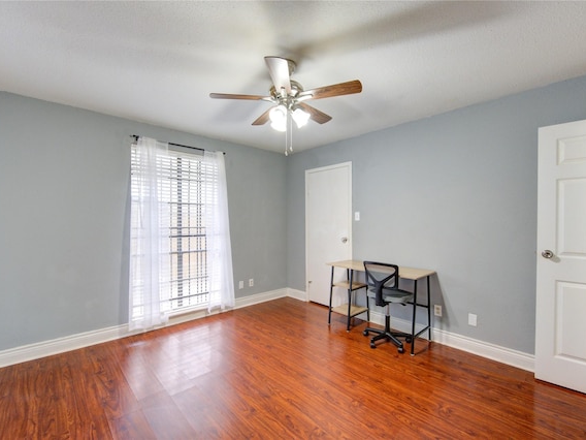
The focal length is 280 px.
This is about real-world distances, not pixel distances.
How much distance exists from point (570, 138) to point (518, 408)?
80.9 inches

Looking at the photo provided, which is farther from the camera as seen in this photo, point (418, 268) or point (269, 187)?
point (269, 187)

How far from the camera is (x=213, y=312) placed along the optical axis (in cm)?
388

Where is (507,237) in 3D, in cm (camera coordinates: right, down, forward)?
(202, 16, 266)

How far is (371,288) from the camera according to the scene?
3046mm

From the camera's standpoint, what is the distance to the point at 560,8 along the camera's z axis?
158 centimetres

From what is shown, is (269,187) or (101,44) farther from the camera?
(269,187)

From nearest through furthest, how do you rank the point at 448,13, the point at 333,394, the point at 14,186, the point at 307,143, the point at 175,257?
1. the point at 448,13
2. the point at 333,394
3. the point at 14,186
4. the point at 175,257
5. the point at 307,143

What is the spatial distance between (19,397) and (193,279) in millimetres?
1906

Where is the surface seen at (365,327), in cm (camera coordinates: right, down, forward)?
(90, 135, 346)

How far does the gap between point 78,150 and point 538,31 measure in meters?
3.96

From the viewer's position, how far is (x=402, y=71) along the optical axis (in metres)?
2.22

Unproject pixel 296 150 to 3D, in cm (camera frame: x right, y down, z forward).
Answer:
(5, -116, 461)

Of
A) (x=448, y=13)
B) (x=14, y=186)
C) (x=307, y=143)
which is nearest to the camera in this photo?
(x=448, y=13)

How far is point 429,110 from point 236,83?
80.2 inches

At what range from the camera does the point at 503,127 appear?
268 centimetres

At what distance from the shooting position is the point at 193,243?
12.2ft

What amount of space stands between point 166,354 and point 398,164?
3.35 meters

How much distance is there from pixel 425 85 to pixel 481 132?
87cm

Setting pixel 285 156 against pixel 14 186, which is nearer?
pixel 14 186

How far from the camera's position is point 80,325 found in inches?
111

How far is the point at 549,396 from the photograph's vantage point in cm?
213

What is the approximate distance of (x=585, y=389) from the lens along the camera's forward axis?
214cm
